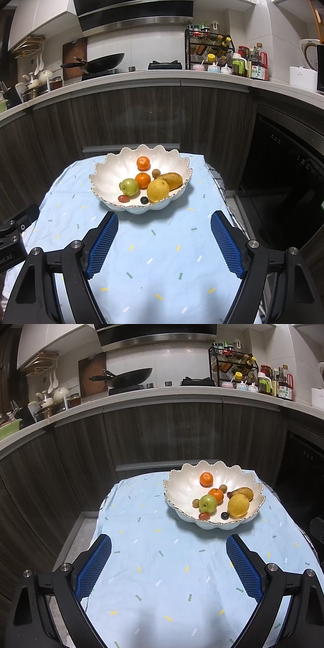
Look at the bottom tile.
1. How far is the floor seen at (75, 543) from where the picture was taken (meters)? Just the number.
0.902
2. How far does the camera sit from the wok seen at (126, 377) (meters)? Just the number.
0.724
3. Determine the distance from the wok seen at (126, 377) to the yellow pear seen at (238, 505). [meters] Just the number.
0.887
